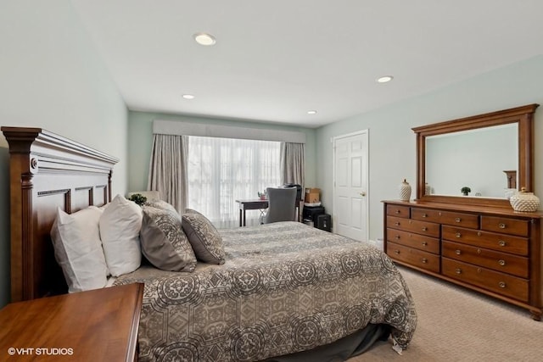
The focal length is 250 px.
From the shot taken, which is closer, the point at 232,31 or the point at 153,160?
the point at 232,31

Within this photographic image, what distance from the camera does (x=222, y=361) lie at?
139cm

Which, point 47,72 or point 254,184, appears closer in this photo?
point 47,72

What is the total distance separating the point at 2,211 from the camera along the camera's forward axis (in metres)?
0.97

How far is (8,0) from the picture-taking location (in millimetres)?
997

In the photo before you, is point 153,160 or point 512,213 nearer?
point 512,213

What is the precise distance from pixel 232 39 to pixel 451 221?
2.91 metres

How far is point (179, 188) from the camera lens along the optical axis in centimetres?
470

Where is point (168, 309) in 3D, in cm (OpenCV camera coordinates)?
(-54, 67, 130)

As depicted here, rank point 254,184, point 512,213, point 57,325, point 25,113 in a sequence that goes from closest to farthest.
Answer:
point 57,325 → point 25,113 → point 512,213 → point 254,184

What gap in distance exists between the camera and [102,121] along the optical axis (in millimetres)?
2490

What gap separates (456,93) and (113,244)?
3944 millimetres

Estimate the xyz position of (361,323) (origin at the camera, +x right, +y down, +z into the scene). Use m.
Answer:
(0.63, 1.00, 1.74)

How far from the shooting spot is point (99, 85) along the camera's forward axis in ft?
7.82

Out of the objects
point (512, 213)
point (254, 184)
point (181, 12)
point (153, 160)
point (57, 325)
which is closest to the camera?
point (57, 325)

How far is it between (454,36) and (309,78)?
1.42m

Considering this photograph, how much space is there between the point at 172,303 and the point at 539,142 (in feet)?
11.6

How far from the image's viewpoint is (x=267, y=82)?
3143 millimetres

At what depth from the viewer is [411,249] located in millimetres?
3141

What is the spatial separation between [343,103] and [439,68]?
4.86ft

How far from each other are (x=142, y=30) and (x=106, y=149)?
1317 mm

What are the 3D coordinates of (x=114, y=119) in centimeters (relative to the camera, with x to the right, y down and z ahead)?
(-199, -78, 317)

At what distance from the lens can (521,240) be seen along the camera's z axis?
220 cm
